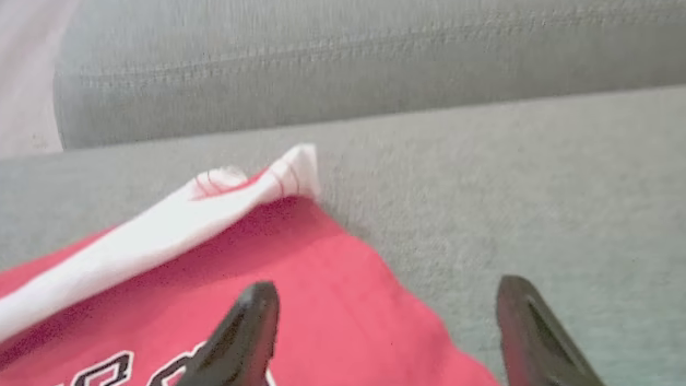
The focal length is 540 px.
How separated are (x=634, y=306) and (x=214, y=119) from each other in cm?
30.2

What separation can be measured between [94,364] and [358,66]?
258 millimetres

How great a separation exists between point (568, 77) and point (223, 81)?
22.3cm

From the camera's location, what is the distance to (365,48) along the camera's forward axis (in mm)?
355

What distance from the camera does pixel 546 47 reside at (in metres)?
0.339

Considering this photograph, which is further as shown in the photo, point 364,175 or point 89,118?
point 89,118

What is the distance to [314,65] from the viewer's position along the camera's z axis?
36.2 centimetres

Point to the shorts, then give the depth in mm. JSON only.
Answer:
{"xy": [357, 342], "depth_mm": 130}

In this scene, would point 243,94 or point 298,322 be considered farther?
point 243,94

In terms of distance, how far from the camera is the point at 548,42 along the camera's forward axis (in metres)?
0.338

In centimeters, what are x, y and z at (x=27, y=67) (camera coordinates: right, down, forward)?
(-63.9, -25.2, 116.6)

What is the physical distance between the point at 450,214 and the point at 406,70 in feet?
0.645

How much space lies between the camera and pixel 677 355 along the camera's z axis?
12.5 cm

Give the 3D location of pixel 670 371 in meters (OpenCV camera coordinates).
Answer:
(0.080, 0.043, 0.122)

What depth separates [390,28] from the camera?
351mm

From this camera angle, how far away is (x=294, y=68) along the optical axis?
0.364 meters

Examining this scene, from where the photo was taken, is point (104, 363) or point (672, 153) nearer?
point (104, 363)

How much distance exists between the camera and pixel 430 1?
350 mm
